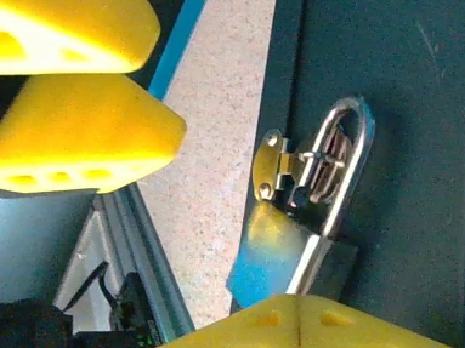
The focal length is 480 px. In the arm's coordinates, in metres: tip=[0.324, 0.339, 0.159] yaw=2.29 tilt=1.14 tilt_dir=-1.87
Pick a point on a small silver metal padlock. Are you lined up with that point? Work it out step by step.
Small silver metal padlock: pixel (316, 266)
Going straight down, the gripper lands at: (368, 322)
Offset right in the image ≈ -0.003 m
Offset up in the image ≈ 0.012 m
Image right, in the arm's axes = (cos(yaw), sin(yaw)) = (cos(2.29), sin(2.29)) = (-0.659, 0.752)
Image up, in the arm's axes = (-sin(yaw), cos(yaw)) = (-0.752, -0.659)
Move = offset right × image right + offset up × image up = -0.003 × (-0.659, 0.752) + 0.012 × (-0.752, -0.659) = (-0.007, -0.010) m
Target = tip + move = (0.324, 0.339) + (-0.007, -0.010) = (0.317, 0.329) m
Length of the move = √((-0.007)² + (-0.010)²) = 0.012 m
Lined up (within 0.02 m)? 0.012 < 0.02, so yes
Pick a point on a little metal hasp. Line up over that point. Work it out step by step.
Little metal hasp: pixel (273, 165)
Going straight down, the gripper lands at: (368, 322)
Offset right in the image ≈ -0.021 m
Offset up in the image ≈ 0.041 m
Image right, in the arm's axes = (cos(yaw), sin(yaw)) = (cos(2.29), sin(2.29)) = (-0.659, 0.752)
Image up, in the arm's axes = (-sin(yaw), cos(yaw)) = (-0.752, -0.659)
Move = offset right × image right + offset up × image up = -0.021 × (-0.659, 0.752) + 0.041 × (-0.752, -0.659) = (-0.017, -0.043) m
Target = tip + move = (0.324, 0.339) + (-0.017, -0.043) = (0.307, 0.296) m
Length of the move = √((-0.017)² + (-0.043)²) = 0.046 m
Lined up before the move (within 0.02 m)? 0.046 ≥ 0.02, so no
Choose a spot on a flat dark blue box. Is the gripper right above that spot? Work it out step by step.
Flat dark blue box: pixel (389, 29)
Going straight down, the gripper lands at: (368, 322)
Offset right in the image ≈ 0.016 m
Offset up in the image ≈ 0.070 m
Image right, in the arm's axes = (cos(yaw), sin(yaw)) = (cos(2.29), sin(2.29)) = (-0.659, 0.752)
Image up, in the arm's axes = (-sin(yaw), cos(yaw)) = (-0.752, -0.659)
Move = offset right × image right + offset up × image up = 0.016 × (-0.659, 0.752) + 0.070 × (-0.752, -0.659) = (-0.063, -0.034) m
Target = tip + move = (0.324, 0.339) + (-0.063, -0.034) = (0.261, 0.305) m
Length of the move = √((-0.063)² + (-0.034)²) = 0.072 m
Lined up (within 0.02 m)? 0.072 ≥ 0.02, so no
